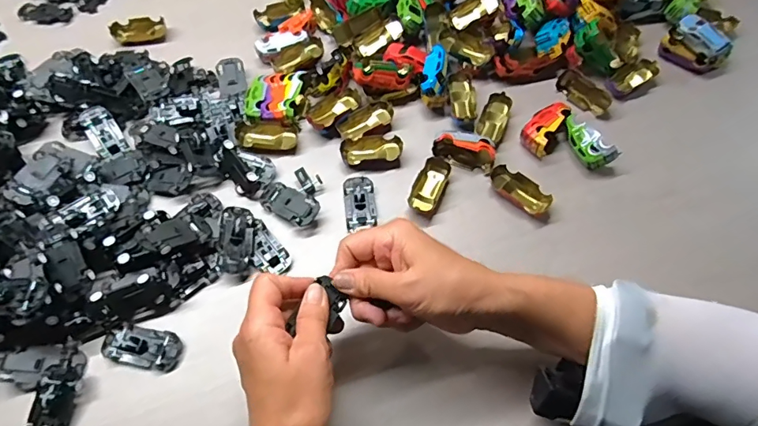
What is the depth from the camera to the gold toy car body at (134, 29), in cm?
57.3
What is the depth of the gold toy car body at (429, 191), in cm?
47.4
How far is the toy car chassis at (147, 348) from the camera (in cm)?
39.3
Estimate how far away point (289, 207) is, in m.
0.45
